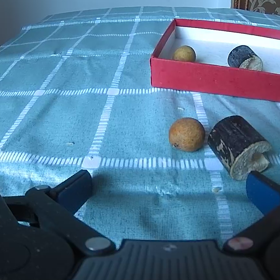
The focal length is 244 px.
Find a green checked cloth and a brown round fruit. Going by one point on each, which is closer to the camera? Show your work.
Green checked cloth: at (46, 103), depth ≈ 23.6 cm
Brown round fruit: at (184, 53), depth ≈ 28.2 cm
Compare the depths: 23.6 < 28.2
Answer: green checked cloth
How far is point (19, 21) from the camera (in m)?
0.717
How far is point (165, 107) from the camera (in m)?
0.234
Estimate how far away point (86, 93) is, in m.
0.255
